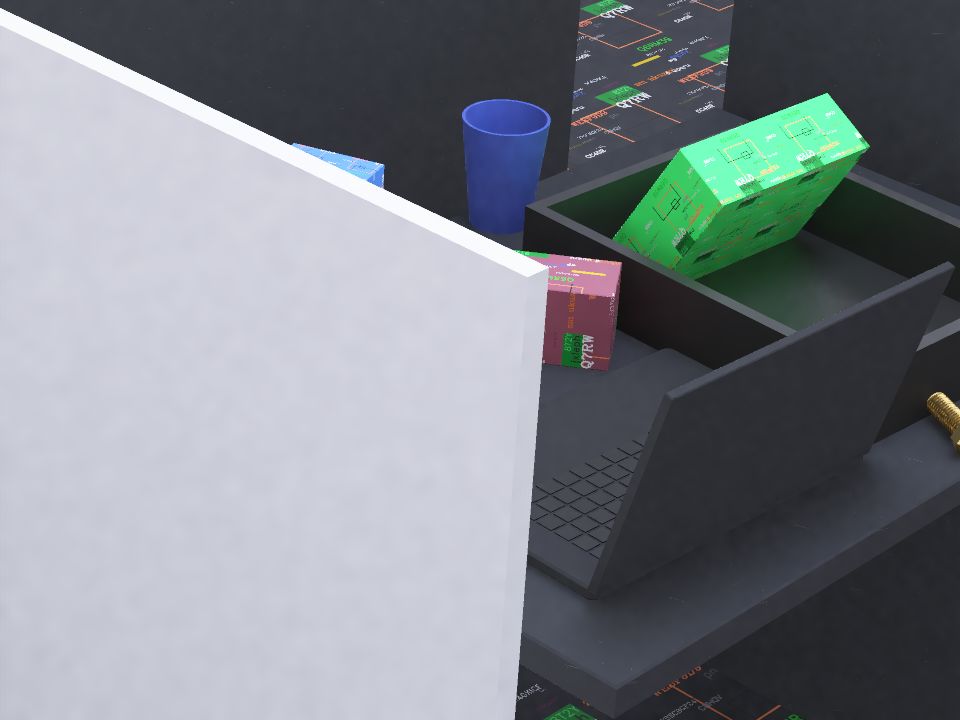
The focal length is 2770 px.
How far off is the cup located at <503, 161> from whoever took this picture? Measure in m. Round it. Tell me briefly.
Close to 2.6 m.
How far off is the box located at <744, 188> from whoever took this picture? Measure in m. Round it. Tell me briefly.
Close to 2.5 m.
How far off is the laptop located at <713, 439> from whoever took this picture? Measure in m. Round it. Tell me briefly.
Close to 2.1 m.
